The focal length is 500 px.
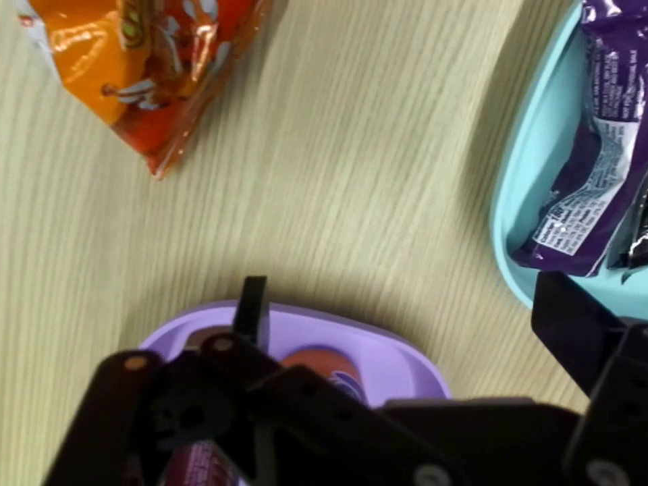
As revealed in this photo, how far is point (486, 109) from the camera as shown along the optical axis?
0.818 feet

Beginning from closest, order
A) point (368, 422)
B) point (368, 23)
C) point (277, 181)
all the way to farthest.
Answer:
point (368, 422) < point (368, 23) < point (277, 181)

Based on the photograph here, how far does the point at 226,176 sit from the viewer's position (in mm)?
250

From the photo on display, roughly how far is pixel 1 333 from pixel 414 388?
0.787ft

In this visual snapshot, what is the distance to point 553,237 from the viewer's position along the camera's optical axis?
0.26m

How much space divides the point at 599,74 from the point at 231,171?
0.579 ft

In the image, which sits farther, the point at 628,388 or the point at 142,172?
the point at 142,172

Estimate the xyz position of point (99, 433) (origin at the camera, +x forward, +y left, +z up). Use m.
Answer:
(0.087, 0.040, -0.034)

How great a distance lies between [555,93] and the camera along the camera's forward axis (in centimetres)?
24.6

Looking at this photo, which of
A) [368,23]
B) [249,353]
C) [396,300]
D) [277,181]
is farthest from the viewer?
[396,300]

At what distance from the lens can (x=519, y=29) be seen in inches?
9.32

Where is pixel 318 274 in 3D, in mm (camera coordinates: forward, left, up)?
(275, 3, -18)

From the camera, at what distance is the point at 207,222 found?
25.8 centimetres

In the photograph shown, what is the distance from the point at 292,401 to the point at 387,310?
202 mm

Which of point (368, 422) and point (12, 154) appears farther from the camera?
point (12, 154)

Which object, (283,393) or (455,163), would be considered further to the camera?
(455,163)

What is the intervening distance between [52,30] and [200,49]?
0.05 meters

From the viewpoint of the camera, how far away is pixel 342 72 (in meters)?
0.24

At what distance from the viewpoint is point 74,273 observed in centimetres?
26.1

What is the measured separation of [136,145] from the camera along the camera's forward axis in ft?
0.68

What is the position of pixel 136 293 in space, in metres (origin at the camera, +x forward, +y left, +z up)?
(0.269, 0.104, -0.028)

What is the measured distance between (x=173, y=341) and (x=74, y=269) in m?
0.07
